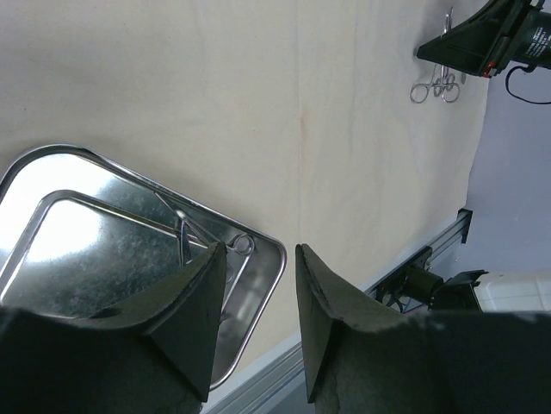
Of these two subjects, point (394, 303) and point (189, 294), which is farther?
point (394, 303)

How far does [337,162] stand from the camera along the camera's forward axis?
417mm

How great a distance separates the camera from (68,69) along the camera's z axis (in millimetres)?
207

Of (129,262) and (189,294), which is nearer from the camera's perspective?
(189,294)

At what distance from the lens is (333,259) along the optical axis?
475 mm

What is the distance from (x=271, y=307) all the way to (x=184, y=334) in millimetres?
345

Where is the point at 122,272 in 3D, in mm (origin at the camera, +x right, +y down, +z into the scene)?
(-121, 49, 270)

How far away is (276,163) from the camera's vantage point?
1.141 ft

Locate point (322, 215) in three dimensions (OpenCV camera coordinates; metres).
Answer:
(0.061, 0.005, 0.427)

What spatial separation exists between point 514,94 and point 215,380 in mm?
785

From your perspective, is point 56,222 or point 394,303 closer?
point 56,222

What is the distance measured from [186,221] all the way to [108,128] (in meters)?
0.100

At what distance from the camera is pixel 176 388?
74mm

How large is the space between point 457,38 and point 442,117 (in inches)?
6.86

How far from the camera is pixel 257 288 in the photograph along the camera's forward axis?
35.1 centimetres

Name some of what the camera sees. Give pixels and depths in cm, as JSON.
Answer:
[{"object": "tray", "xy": [103, 250], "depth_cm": 25.5}]

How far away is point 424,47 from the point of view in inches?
17.72

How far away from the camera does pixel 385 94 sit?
445 millimetres
